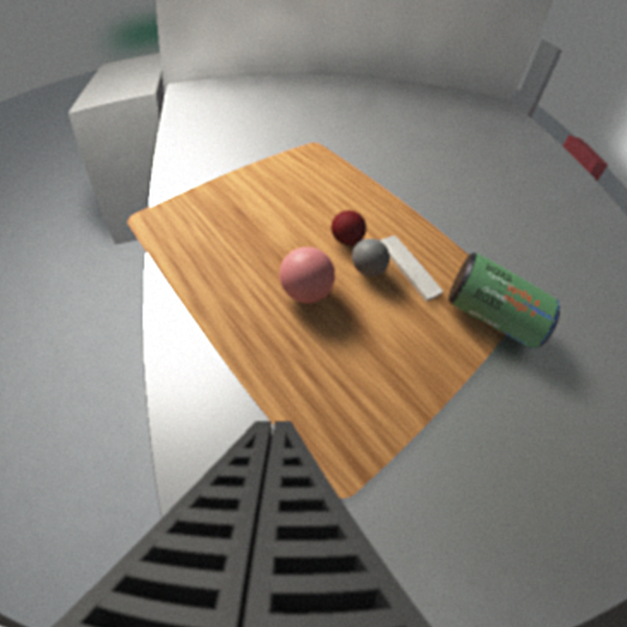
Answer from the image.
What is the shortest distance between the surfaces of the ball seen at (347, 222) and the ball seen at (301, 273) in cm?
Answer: 5
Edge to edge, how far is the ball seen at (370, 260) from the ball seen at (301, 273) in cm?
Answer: 3
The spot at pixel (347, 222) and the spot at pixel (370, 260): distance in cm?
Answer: 6
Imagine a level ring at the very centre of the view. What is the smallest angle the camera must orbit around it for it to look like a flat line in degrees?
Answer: 56
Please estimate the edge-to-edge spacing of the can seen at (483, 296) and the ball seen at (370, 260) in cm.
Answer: 8
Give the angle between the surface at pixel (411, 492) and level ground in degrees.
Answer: 0
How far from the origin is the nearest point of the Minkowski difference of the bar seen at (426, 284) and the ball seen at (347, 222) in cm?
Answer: 2
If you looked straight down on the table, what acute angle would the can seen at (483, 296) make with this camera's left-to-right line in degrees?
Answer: 28
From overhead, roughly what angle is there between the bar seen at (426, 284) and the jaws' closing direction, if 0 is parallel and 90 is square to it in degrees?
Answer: 62
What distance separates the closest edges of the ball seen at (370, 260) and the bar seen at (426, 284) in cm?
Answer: 2
